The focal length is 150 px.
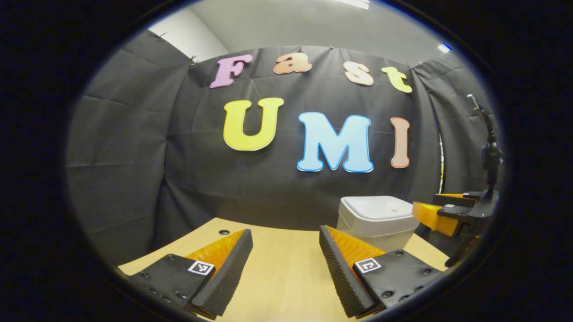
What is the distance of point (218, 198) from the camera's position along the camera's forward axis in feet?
2.66

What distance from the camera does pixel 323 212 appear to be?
75.8cm

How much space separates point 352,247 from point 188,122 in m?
1.16

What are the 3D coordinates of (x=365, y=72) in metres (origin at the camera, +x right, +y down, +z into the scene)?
(0.587, -0.746, 0.781)

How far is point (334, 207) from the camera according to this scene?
746 millimetres

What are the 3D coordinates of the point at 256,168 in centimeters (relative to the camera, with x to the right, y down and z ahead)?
(-16.2, 4.5, 79.2)

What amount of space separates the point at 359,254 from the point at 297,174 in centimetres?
69.3

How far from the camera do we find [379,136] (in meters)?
0.74

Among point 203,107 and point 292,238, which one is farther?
point 203,107

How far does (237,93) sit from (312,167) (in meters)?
0.73

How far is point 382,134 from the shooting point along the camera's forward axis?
0.74 metres

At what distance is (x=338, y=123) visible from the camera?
0.77 metres

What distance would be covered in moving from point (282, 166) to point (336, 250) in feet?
2.28

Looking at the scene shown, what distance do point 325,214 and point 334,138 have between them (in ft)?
1.57

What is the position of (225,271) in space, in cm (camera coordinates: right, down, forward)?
(-3.8, 8.0, 6.2)

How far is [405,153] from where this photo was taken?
0.72 meters

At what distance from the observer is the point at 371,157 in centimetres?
73.9

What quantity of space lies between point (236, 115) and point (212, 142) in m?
0.24

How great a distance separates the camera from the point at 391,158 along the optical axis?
734mm
